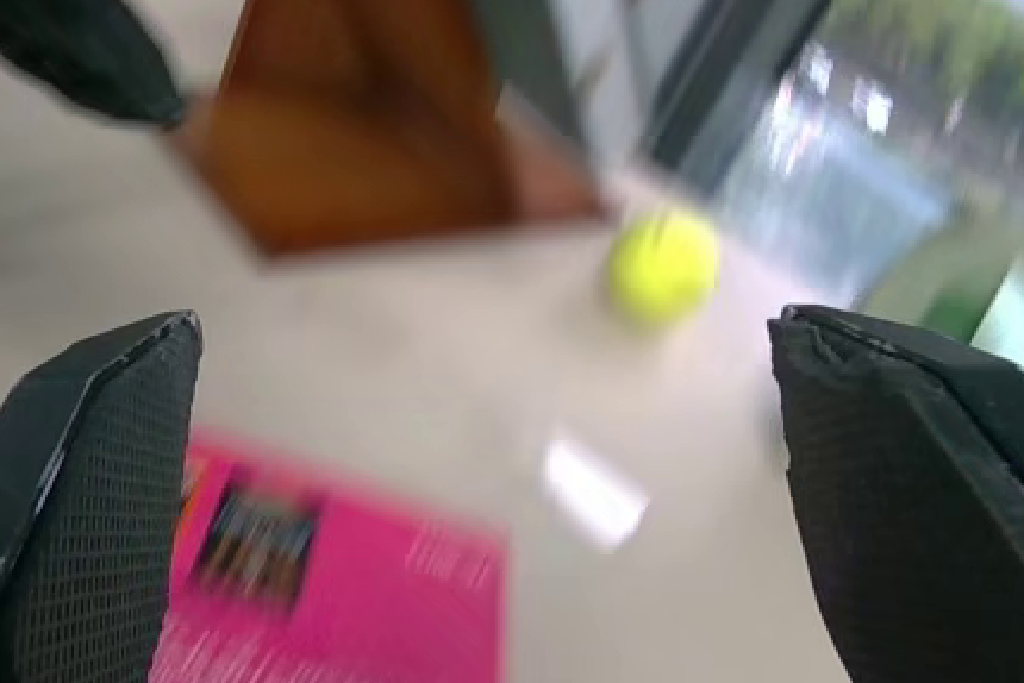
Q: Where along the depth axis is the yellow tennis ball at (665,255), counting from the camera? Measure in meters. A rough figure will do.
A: 0.49 meters
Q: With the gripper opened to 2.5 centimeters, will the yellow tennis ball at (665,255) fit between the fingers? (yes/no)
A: No
